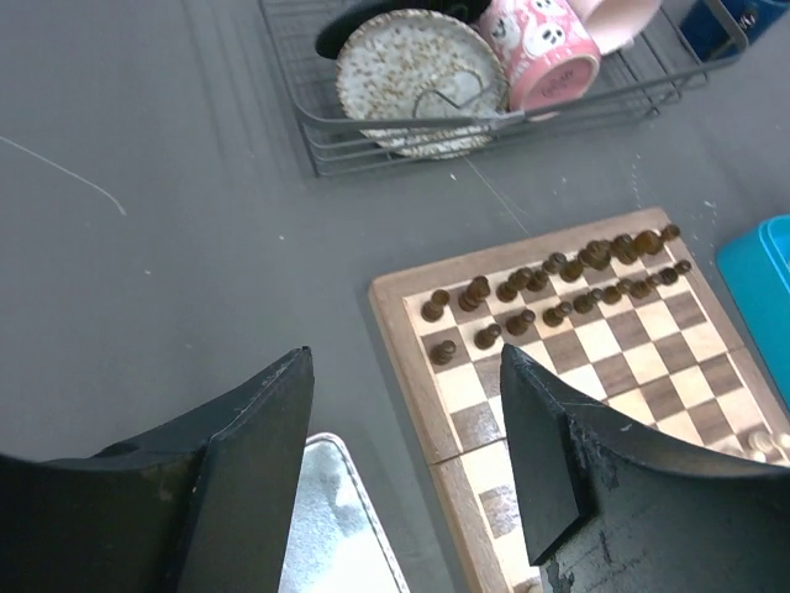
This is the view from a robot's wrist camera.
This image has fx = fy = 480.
For someone being photographed and looking back at this camera, is the blue tray @ x=753, y=262 on their left or right?
A. left B. right
A
Is a right pan the correct fix for the blue tray @ x=753, y=262 being off-centre?
A. no B. yes
B
